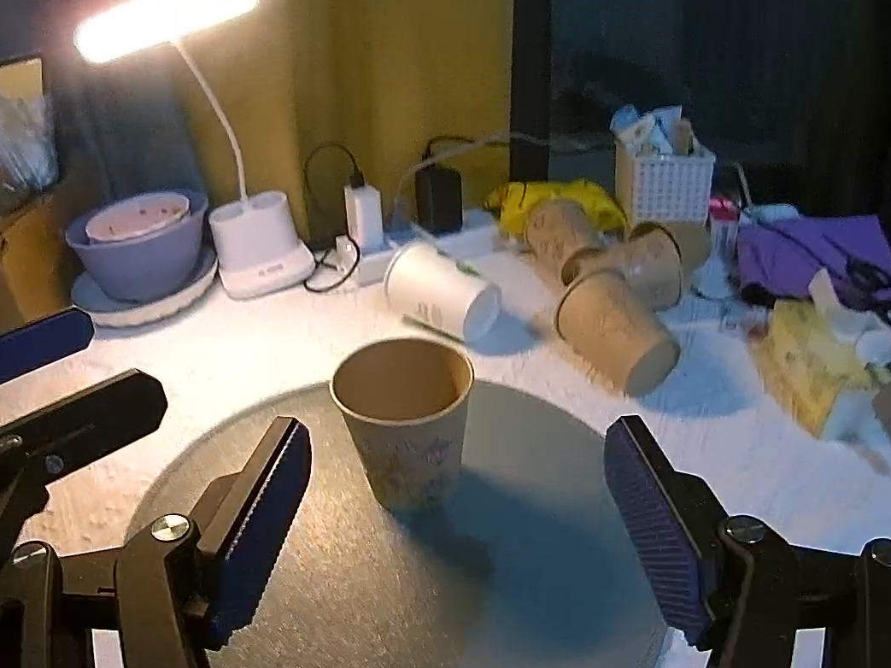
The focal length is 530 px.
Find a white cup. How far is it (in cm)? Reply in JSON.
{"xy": [443, 294], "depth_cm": 42.0}
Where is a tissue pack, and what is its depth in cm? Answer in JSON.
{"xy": [811, 366], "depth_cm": 31.5}
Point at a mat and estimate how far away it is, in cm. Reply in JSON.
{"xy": [465, 648], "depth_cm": 20.7}
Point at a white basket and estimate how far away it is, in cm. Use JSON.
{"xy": [665, 178], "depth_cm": 52.0}
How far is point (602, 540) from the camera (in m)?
0.259
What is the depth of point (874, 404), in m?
0.271
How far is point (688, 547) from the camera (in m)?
0.071
